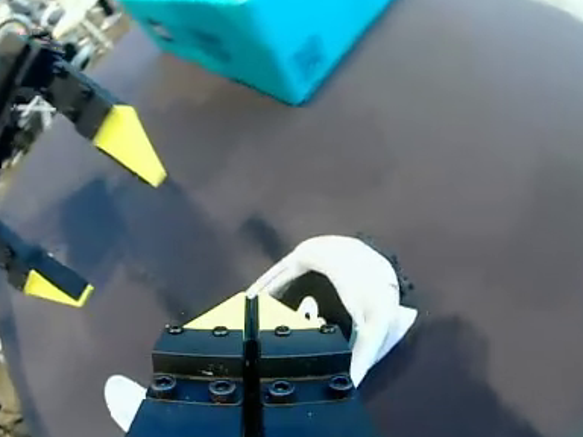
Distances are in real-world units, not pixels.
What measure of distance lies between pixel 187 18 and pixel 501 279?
0.40 meters

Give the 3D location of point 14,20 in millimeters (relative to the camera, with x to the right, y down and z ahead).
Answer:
(-2340, -1627, 1539)

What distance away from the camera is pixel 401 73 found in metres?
0.30

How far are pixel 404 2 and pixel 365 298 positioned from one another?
39.4 cm

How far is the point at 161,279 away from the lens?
0.32 m

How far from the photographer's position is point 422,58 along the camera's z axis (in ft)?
0.98

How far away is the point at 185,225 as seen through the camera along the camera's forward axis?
330mm

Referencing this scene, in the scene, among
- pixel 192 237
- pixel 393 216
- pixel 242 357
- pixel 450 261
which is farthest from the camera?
pixel 192 237

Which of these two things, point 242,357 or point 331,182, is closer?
point 242,357

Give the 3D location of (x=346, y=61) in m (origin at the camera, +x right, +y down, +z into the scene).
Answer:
(0.068, -0.178, 0.334)

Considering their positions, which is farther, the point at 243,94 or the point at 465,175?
the point at 243,94

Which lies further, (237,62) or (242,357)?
(237,62)

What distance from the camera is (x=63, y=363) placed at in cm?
32.5

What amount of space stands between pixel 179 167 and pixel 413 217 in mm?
268

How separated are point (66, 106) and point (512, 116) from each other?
0.35 metres

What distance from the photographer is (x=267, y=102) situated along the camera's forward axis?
35.2cm

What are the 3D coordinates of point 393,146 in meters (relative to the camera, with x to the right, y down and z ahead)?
(0.096, -0.064, 0.280)

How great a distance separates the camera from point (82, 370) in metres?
0.31

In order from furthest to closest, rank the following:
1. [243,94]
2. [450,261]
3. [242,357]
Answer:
[243,94]
[450,261]
[242,357]

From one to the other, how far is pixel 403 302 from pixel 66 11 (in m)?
3.02

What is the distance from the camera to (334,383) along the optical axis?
0.07 m

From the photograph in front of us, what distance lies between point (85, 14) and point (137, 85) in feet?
7.54

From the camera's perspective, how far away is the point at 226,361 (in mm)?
74
